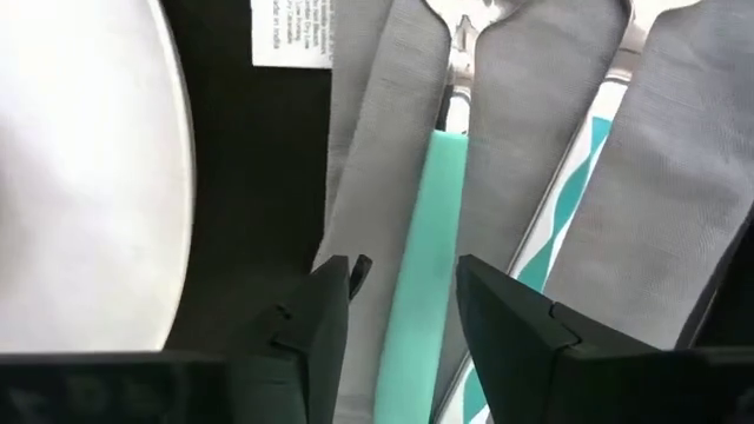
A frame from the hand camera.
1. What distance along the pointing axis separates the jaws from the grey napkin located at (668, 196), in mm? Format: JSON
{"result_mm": 15}
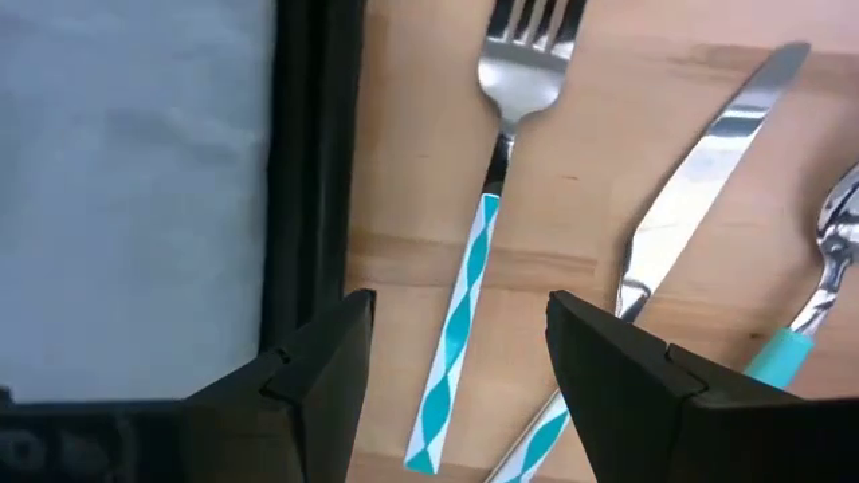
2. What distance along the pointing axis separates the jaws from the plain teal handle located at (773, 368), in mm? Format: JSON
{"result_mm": 33}
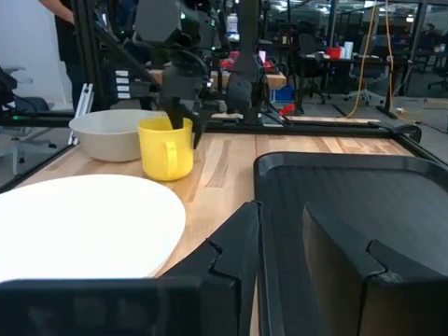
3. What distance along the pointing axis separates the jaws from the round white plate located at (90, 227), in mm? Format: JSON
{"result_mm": 227}
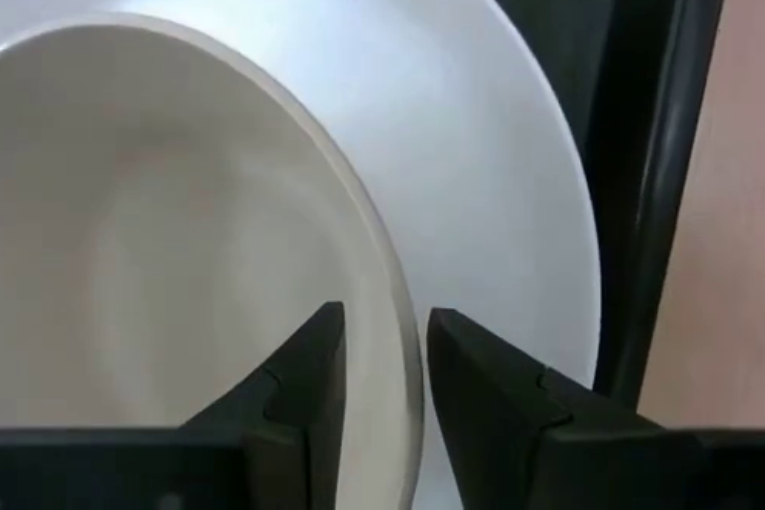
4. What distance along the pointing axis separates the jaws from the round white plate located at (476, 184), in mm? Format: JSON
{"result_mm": 57}
